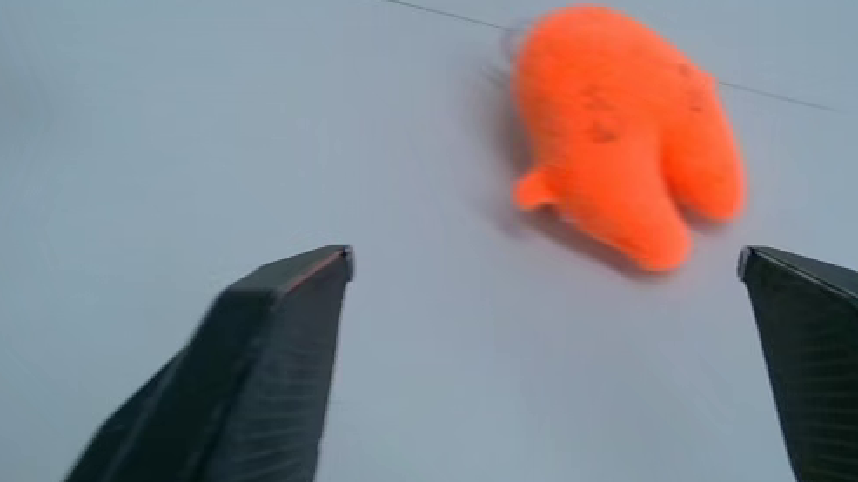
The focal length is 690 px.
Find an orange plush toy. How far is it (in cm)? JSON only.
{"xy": [623, 141], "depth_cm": 23.0}
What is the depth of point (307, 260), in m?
0.098
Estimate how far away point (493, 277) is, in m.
0.232
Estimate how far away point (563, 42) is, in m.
0.236
